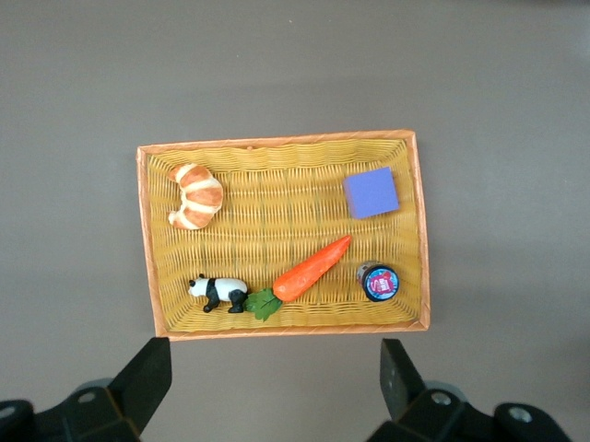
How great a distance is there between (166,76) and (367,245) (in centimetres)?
41.4

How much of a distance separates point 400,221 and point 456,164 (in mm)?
132

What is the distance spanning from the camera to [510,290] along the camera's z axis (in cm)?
55.8

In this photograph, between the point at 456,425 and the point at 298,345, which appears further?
the point at 298,345

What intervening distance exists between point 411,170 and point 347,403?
1.230 feet

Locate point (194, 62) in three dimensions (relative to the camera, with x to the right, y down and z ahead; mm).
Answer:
(-164, -258, 562)

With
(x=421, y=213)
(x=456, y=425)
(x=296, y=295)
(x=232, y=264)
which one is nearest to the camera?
(x=456, y=425)

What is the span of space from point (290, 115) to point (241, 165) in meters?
0.112

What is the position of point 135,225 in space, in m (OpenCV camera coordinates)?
(-0.262, 0.000, 0.572)

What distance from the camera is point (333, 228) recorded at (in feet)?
1.840

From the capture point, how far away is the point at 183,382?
572 millimetres

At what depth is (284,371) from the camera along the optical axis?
0.567 metres

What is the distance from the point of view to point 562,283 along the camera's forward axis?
1.822 ft

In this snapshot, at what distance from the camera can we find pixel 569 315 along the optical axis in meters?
0.556

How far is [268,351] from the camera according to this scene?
0.567 m

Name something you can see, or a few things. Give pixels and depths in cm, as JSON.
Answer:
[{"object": "tray", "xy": [286, 323], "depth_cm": 52.0}]

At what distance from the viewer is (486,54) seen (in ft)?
1.802

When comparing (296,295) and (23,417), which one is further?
(296,295)
